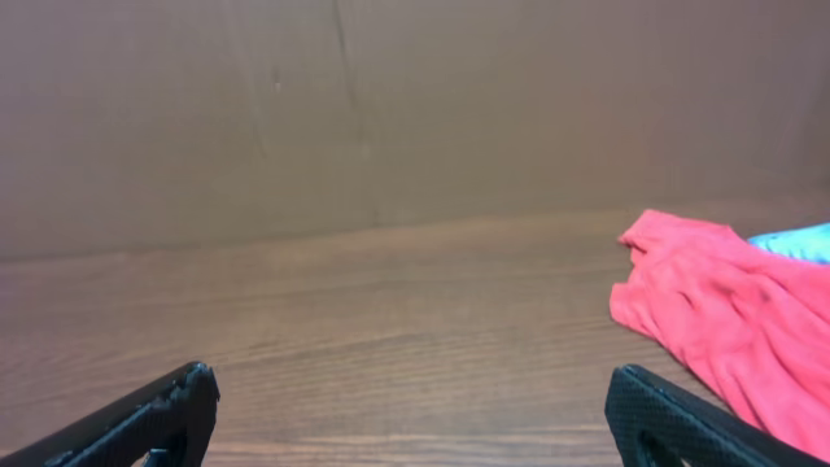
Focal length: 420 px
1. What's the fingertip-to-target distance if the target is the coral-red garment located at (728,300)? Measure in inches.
16.9
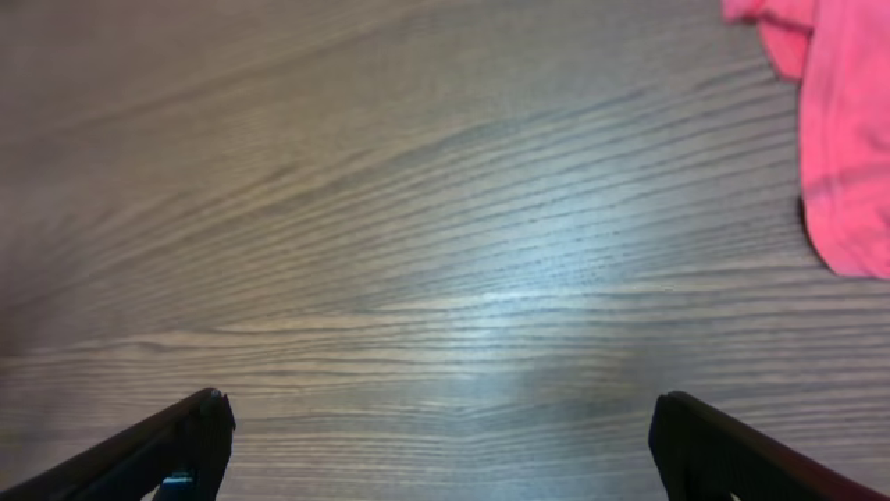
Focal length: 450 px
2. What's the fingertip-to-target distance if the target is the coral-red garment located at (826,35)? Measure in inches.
12.4
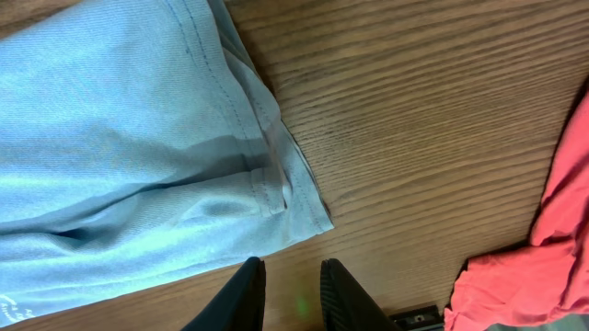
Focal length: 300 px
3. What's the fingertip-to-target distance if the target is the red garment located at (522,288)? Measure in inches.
13.2
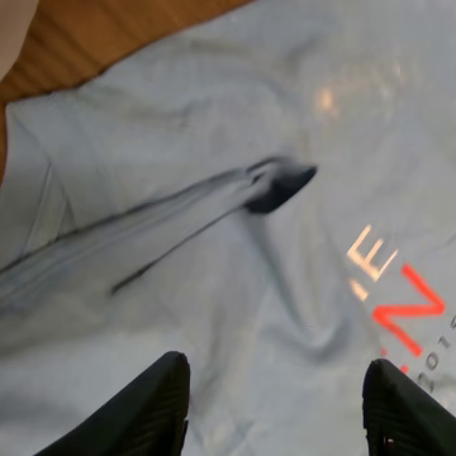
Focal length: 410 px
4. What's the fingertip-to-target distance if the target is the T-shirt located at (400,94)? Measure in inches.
8.1
